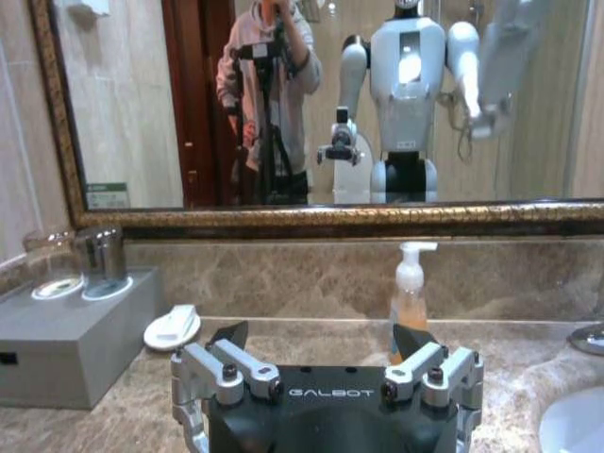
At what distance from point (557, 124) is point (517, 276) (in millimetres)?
1812

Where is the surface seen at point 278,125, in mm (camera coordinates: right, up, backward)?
(-118, 338, -1329)

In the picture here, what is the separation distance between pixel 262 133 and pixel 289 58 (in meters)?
0.266

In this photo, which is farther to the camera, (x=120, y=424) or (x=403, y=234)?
(x=403, y=234)

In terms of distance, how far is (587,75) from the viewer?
5.260 ft

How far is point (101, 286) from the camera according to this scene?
482 mm

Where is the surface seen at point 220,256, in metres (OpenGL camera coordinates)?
(-0.149, -0.036, -0.529)

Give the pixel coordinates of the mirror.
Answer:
(124, 104)

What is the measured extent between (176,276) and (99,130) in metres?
0.387

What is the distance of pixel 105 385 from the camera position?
1.360ft

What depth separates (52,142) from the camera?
1.745 ft

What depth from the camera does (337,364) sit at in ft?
1.440

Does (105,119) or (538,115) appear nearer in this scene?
(105,119)

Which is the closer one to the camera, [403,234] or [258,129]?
[403,234]

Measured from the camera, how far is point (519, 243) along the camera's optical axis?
1.549 ft

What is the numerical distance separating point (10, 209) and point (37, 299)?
5.62 inches

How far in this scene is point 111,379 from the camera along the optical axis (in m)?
0.426

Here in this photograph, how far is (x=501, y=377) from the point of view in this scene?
0.402 m
